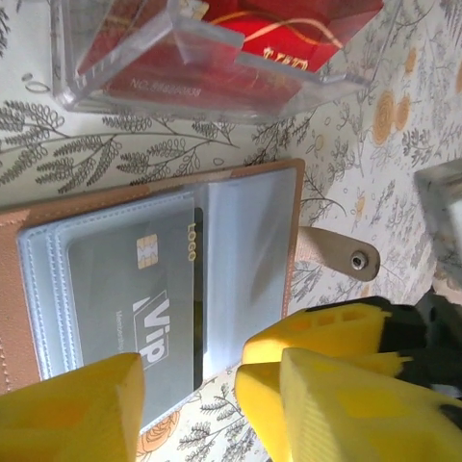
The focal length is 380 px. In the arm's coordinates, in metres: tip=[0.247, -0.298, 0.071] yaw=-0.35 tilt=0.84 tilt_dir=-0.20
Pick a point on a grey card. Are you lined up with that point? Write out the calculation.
Grey card: pixel (135, 298)
Spot straight below the gripper: (110, 307)
Error right in the image ≈ 0.010 m
Error up in the image ≈ -0.001 m
Image right, in the arm's axes = (cos(yaw), sin(yaw)) = (cos(-0.35), sin(-0.35)) = (0.939, -0.343)
Image up, in the arm's axes = (-sin(yaw), cos(yaw)) = (0.343, 0.939)
Move = error right × image right + error up × image up = 0.010 × (0.939, -0.343) + (-0.001) × (0.343, 0.939) = (0.009, -0.004) m
New position = tip + move = (0.247, -0.298) + (0.009, -0.004) = (0.256, -0.302) m
Length of the move = √(0.009² + (-0.004)²) = 0.010 m
Lined up (within 0.02 m)? 0.010 < 0.02, so yes
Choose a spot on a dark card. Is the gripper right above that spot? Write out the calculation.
Dark card: pixel (198, 289)
Spot straight below the gripper: (110, 307)
Error right in the image ≈ 0.041 m
Error up in the image ≈ -0.011 m (measured parallel to the ground, though from here the point appears above the landing spot)
Image right, in the arm's axes = (cos(yaw), sin(yaw)) = (cos(-0.35), sin(-0.35)) = (0.939, -0.343)
Image up, in the arm's axes = (-sin(yaw), cos(yaw)) = (0.343, 0.939)
Move = error right × image right + error up × image up = 0.041 × (0.939, -0.343) + (-0.011) × (0.343, 0.939) = (0.035, -0.024) m
New position = tip + move = (0.247, -0.298) + (0.035, -0.024) = (0.282, -0.322) m
Length of the move = √(0.035² + (-0.024)²) = 0.042 m
Lined up (within 0.02 m)? 0.042 ≥ 0.02, so no
